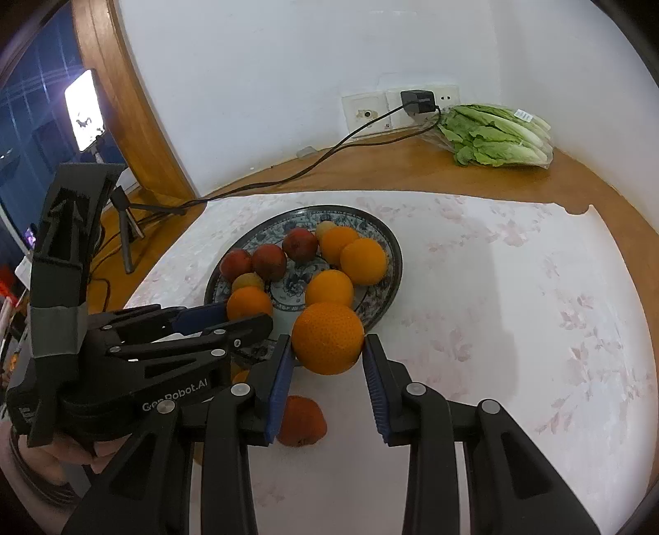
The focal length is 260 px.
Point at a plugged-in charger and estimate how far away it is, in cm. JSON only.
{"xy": [417, 101], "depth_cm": 34.4}
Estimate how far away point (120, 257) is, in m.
0.402
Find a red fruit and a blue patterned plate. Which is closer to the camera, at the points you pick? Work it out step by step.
Red fruit: pixel (300, 244), depth ≈ 21.3 cm
Blue patterned plate: pixel (371, 301), depth ≈ 18.1 cm
Depths: 18.1 < 21.3
Closer to the camera: blue patterned plate
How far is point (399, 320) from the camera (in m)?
0.177
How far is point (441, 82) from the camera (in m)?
0.381
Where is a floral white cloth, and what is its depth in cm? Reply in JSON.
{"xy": [515, 305], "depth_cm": 15.5}
